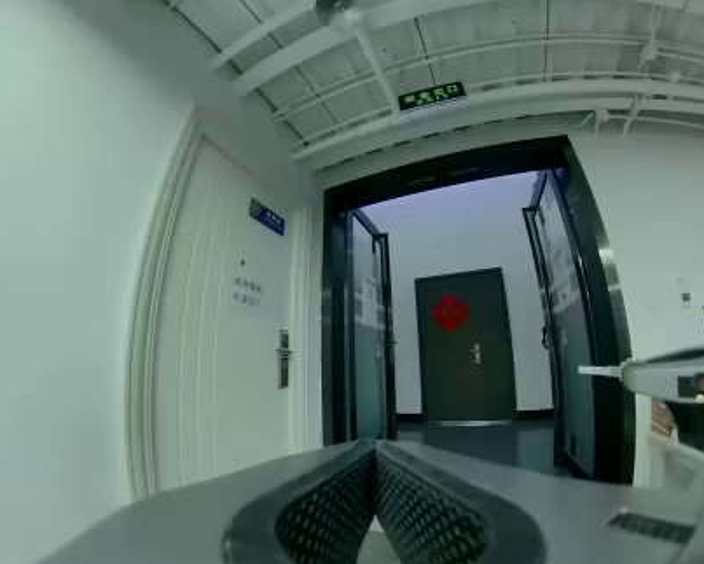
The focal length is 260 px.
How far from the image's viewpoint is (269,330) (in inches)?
56.51

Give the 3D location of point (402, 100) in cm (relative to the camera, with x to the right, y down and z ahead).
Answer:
(24.3, -93.0, 120.1)

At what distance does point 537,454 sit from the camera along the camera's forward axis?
1.885 metres

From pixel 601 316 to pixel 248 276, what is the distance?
1982 mm

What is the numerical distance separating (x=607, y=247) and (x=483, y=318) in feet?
9.101

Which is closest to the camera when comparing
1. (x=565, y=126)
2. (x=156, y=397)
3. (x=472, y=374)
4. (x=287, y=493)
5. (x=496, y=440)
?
(x=287, y=493)

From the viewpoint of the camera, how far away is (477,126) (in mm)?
1753

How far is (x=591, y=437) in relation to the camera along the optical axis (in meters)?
1.102

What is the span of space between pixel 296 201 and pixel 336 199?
0.468 m

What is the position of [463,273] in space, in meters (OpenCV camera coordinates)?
(1.798, -0.161, 4.039)

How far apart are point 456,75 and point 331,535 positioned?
200.8cm

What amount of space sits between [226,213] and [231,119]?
0.590 meters

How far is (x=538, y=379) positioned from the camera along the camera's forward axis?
3138 mm

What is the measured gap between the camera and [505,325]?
355.2cm

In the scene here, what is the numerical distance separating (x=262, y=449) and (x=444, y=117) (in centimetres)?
226.0

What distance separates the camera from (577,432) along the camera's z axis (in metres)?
1.307

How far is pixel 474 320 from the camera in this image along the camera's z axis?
3.765m

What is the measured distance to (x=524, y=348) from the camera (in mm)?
3348

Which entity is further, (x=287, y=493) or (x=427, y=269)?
(x=427, y=269)

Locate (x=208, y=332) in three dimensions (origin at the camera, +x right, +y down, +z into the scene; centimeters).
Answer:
(-63.8, 21.5, 108.7)

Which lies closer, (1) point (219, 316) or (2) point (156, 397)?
(2) point (156, 397)

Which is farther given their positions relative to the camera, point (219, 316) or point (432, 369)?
point (432, 369)

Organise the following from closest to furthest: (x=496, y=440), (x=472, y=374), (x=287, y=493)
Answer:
(x=287, y=493)
(x=496, y=440)
(x=472, y=374)
